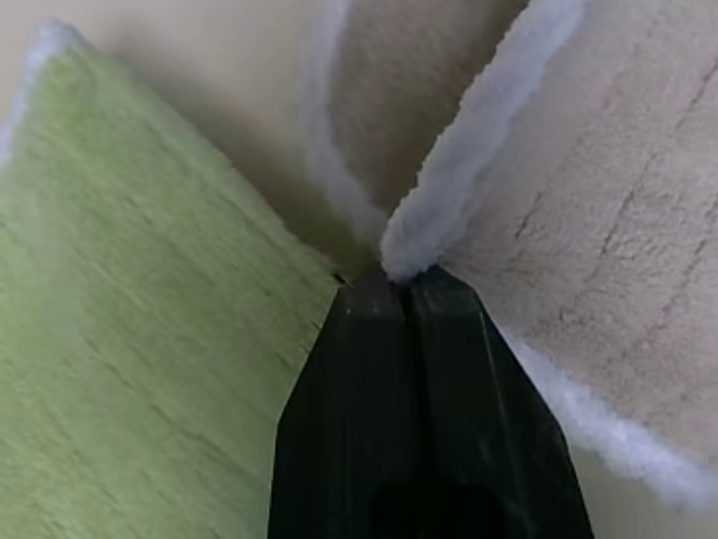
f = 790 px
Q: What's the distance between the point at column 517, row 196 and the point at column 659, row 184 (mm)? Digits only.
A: 26
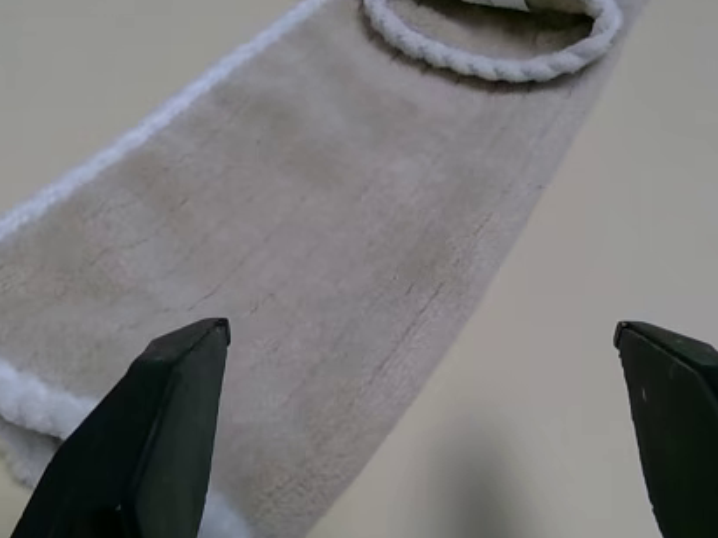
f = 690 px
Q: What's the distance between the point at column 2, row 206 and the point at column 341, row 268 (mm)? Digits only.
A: 99
